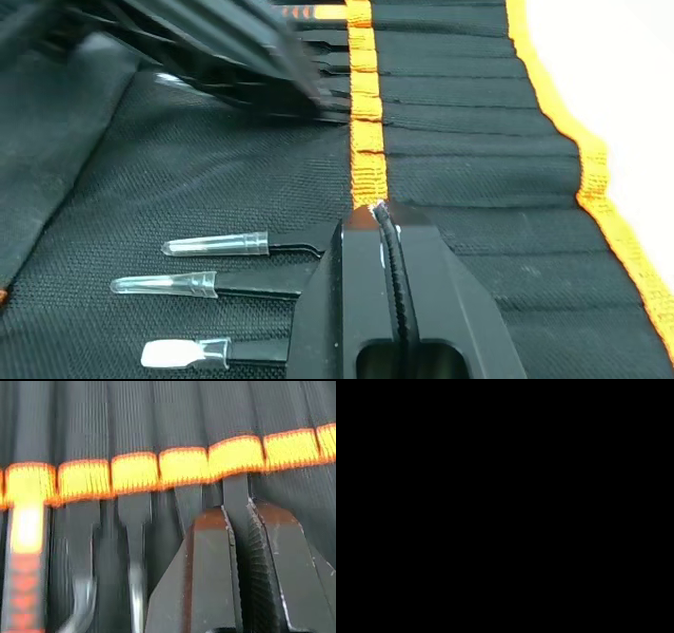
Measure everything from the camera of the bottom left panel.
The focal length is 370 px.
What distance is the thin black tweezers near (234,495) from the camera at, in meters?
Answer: 0.100 m
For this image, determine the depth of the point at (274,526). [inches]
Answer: 3.0 in
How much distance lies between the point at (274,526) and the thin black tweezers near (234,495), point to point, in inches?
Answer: 1.0 in
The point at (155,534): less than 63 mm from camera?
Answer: no
